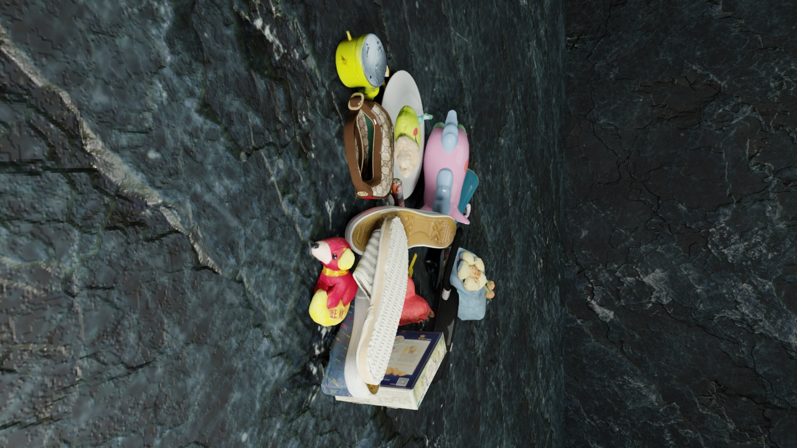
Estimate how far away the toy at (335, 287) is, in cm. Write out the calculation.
Opposite edges: (334, 236), (332, 325)
Physical size ≈ 13.2 cm
Apparent size = √((334 - 332)² + (325 - 236)²) = 89 px
Focal length ≈ 570 px
Depth = focal length × physical size / apparent size = 570 × 13.2 / 89 = 84.5 cm
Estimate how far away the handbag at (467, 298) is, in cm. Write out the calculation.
Opposite edges: (459, 247), (475, 320)
Physical size ≈ 17.0 cm
Apparent size = √((475 - 459)² + (320 - 247)²) = 75 px
Depth = focal length × physical size / apparent size = 570 × 17.0 / 75 = 129.2 cm
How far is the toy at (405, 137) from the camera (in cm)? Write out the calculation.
Opposite edges: (407, 105), (407, 177)
Physical size ≈ 12.0 cm
Apparent size = 177 - 105 = 72 px
Depth = focal length × physical size / apparent size = 570 × 12.0 / 72 = 95.0 cm
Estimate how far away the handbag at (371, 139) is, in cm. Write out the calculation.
Opposite edges: (363, 93), (362, 198)
Physical size ≈ 16.7 cm
Apparent size = √((363 - 362)² + (198 - 93)²) = 105 px
Depth = focal length × physical size / apparent size = 570 × 16.7 / 105 = 90.7 cm
